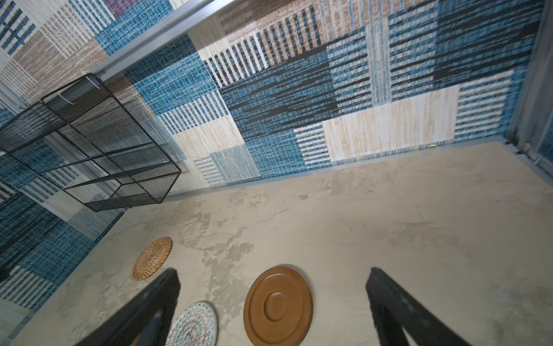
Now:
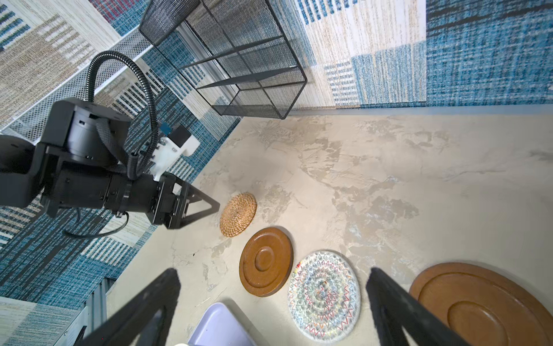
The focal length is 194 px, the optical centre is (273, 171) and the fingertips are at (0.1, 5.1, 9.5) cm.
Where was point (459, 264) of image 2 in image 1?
[269, 270]
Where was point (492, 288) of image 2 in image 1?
[282, 276]
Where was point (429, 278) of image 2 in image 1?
[255, 286]
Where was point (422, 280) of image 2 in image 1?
[252, 289]
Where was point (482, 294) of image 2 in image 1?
[278, 283]
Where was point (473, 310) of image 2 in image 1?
[275, 295]
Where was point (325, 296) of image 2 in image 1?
[190, 343]
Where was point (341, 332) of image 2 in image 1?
out of view
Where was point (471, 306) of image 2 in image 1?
[275, 293]
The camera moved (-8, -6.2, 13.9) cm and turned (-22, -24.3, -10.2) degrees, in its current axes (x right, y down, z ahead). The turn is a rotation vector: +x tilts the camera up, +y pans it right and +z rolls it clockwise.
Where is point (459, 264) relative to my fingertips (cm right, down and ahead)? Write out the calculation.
Match in image 1: (269, 270)
Lens distortion: small
With the camera's turn undone = (269, 270) rotated by (22, 24.3, 10.2) degrees = (341, 196)
Parallax in x = 341 − 459 = -118 px
Pixels from centre = 341 − 273 = 68 px
Depth = (focal length × move right − pixels from centre × move ahead) / parallax = (194 × (-8) − 68 × 13.9) / (-118) = (-1552 − 945.2) / (-118) = -2497.2 / (-118) = 21.2 cm
Right of the camera ≈ 20.4 cm
Down from the camera ≈ 9.5 cm
From the fingertips = (right, down, depth) − fingertips = (20.4, 9.5, 21.2) − (0.1, 5.1, 9.5) = (20.3, 4.4, 11.7) cm
Between the fingers? no
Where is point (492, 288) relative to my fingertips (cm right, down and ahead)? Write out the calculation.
Match in image 1: (282, 276)
Lens distortion: small
With the camera's turn undone = (282, 276) rotated by (22, 24.3, 10.2) degrees = (353, 205)
Parallax in x = 353 − 492 = -139 px
Pixels from centre = 353 − 273 = 80 px
Depth = (focal length × move right − pixels from centre × move ahead) / parallax = (194 × (-8) − 80 × 13.9) / (-139) = (-1552 − 1112) / (-139) = -2664 / (-139) = 19.2 cm
Right of the camera ≈ 21.8 cm
Down from the camera ≈ 10.9 cm
From the fingertips = (right, down, depth) − fingertips = (21.8, 10.9, 19.2) − (0.1, 5.1, 9.5) = (21.7, 5.8, 9.7) cm
Between the fingers? no
